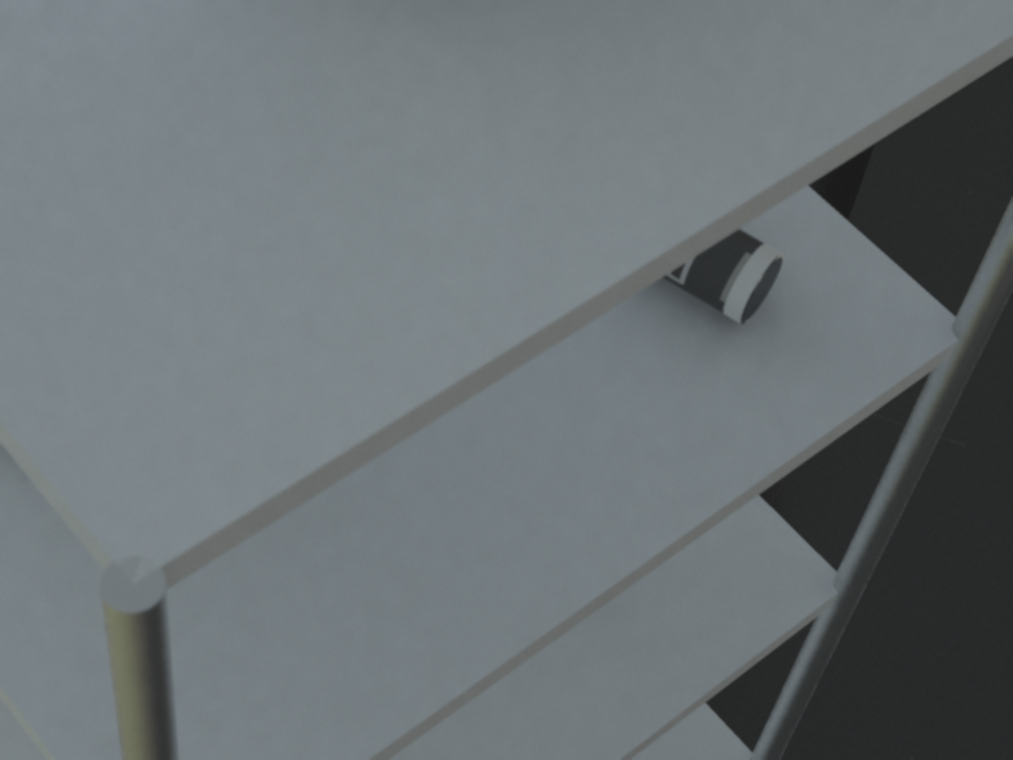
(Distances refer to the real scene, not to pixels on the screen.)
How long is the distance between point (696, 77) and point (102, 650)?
0.759 ft

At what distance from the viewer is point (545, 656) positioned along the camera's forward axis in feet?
2.508

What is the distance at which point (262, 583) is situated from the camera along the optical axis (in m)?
0.580

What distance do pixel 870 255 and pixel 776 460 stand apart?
3.65 inches

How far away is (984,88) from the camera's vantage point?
1.455 metres

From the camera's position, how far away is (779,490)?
4.007 feet

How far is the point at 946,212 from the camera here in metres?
1.382

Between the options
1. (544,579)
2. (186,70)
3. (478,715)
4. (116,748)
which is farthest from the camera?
(478,715)

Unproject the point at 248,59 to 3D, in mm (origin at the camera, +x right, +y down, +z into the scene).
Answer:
(-60, -74, 469)

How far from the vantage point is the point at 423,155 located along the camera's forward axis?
45.7 cm

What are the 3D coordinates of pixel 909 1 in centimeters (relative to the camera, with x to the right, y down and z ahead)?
(10.0, -9.4, 50.3)

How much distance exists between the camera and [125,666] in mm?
401

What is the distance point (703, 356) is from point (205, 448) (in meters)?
0.268

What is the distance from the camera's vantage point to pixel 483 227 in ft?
1.465

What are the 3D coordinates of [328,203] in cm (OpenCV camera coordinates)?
(-3.9, -3.9, 44.6)

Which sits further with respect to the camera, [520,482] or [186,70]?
[520,482]

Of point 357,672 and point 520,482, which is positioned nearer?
point 357,672

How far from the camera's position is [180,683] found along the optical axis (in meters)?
0.559

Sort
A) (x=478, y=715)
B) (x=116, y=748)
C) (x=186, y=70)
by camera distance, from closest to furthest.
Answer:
(x=186, y=70)
(x=116, y=748)
(x=478, y=715)

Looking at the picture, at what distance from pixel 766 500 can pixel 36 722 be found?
72.0 cm

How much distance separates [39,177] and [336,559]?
0.597 feet

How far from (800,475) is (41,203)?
0.859 meters

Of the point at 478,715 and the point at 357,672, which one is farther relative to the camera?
the point at 478,715
